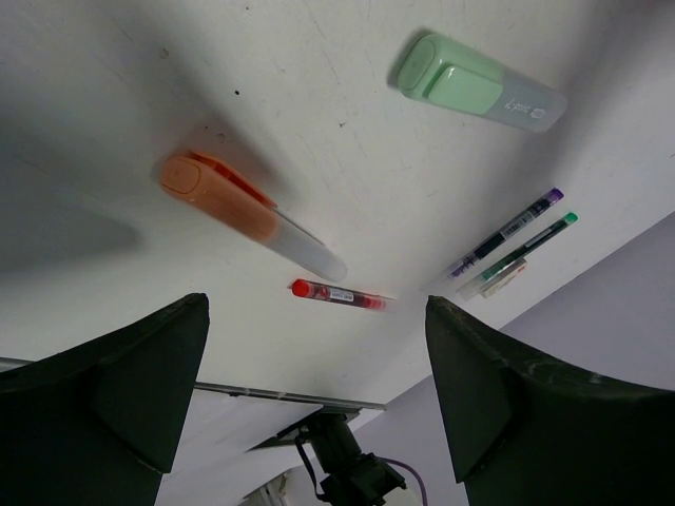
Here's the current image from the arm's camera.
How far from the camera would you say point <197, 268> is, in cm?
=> 19.1 cm
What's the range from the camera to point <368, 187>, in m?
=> 0.207 m
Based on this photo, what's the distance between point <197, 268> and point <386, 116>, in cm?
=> 10.7 cm
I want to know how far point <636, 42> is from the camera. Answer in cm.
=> 22.4 cm
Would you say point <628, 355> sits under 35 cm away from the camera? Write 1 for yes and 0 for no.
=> 0
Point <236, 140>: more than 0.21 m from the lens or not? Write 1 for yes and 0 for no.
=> 0
